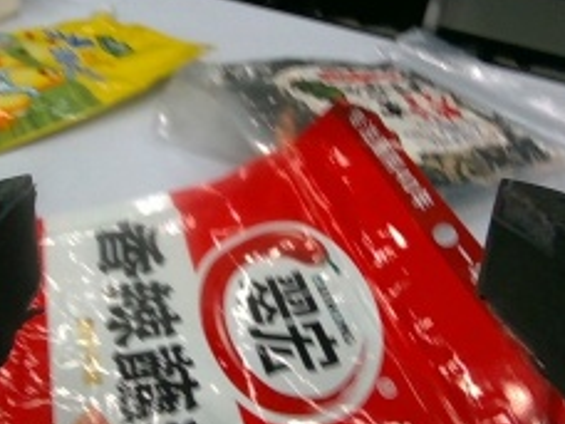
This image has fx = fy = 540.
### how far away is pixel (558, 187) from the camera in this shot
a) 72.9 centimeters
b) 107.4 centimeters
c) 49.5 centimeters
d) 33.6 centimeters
d

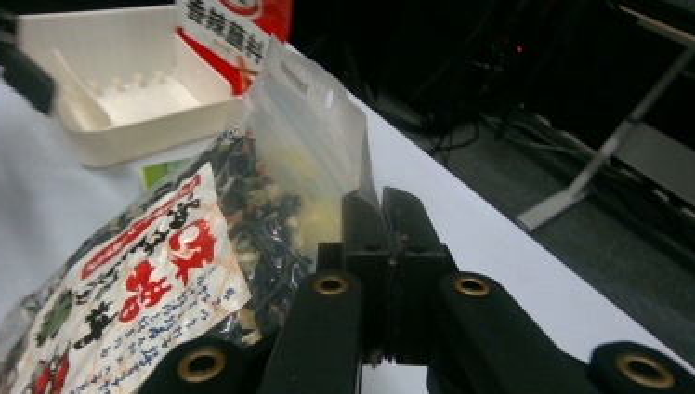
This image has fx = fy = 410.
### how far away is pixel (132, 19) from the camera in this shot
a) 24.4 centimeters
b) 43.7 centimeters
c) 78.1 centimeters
b

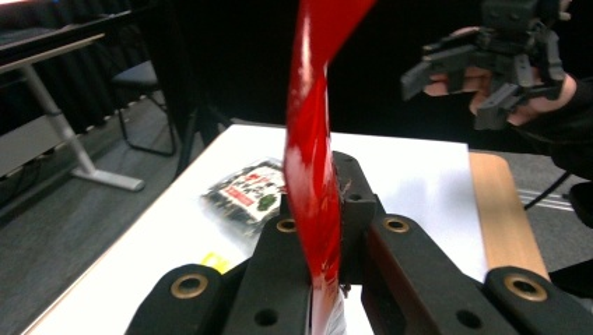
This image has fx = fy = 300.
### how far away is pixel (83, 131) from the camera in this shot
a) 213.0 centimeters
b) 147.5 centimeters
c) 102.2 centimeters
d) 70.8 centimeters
a

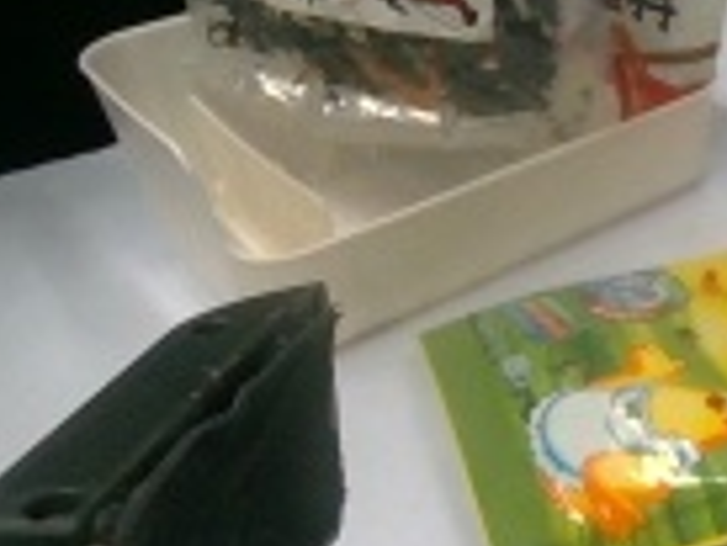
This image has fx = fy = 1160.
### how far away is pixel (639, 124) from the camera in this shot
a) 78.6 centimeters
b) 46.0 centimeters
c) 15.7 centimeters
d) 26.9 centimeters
b

